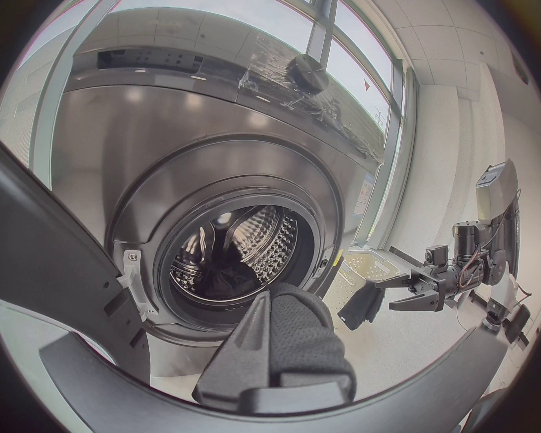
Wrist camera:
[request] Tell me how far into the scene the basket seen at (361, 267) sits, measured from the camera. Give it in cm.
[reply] 83 cm
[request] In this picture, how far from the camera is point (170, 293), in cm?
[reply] 18 cm
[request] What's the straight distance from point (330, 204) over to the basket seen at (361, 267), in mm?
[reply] 826 mm
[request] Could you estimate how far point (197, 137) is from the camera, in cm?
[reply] 13 cm
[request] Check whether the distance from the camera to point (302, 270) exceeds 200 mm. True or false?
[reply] True
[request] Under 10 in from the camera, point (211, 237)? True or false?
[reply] False
